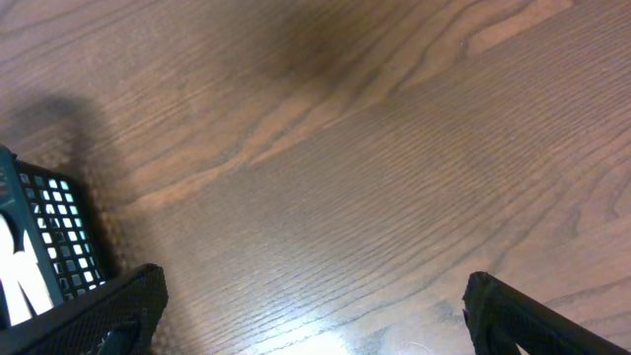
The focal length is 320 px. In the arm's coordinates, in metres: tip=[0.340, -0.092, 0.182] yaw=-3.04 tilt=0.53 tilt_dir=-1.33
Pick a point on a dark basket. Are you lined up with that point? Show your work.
Dark basket: at (42, 196)
Where the gripper would land: (331, 236)
Error right in the picture: about -0.226 m
Error up in the picture: about 0.032 m
Picture right, in the arm's axes = (cos(yaw), sin(yaw)) = (cos(-3.04), sin(-3.04)) = (-0.995, -0.101)
Picture up, in the arm's axes = (-sin(yaw), cos(yaw)) = (0.101, -0.995)
Move = error right * picture right + error up * picture up = -0.226 * (-0.995, -0.101) + 0.032 * (0.101, -0.995) = (0.228, -0.009) m
New position = tip + move = (0.340, -0.092) + (0.228, -0.009) = (0.568, -0.101) m
Length of the move = sqrt(0.228^2 + (-0.009)^2) = 0.228 m
Lined up (within 0.02 m)? 0.228 >= 0.02, so no
